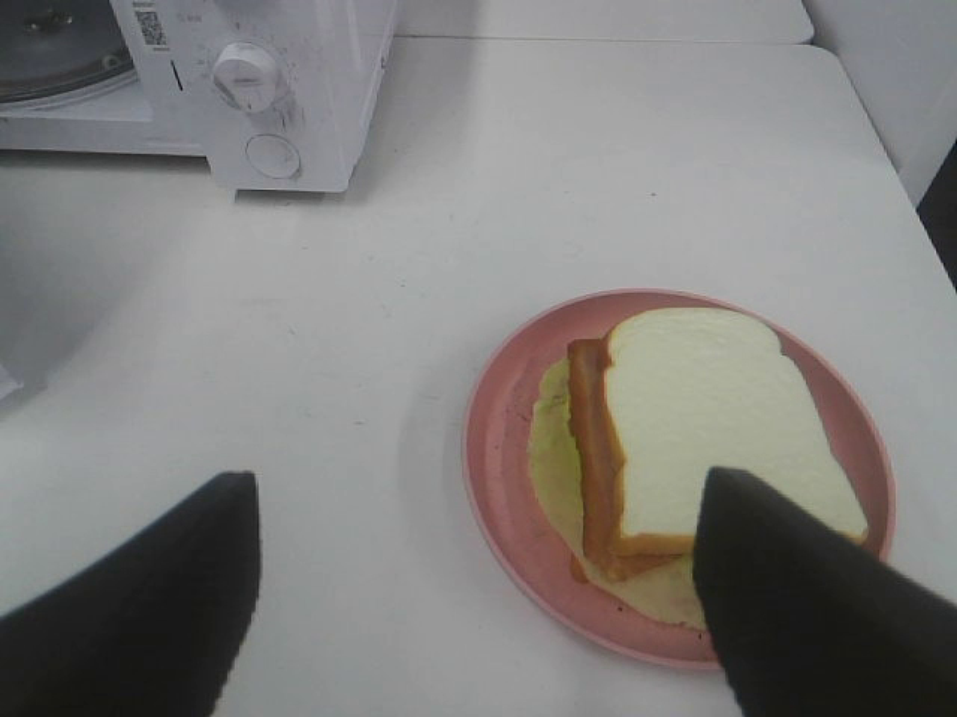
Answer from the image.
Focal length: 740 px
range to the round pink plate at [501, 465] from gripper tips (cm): 26
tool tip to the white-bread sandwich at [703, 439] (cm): 24
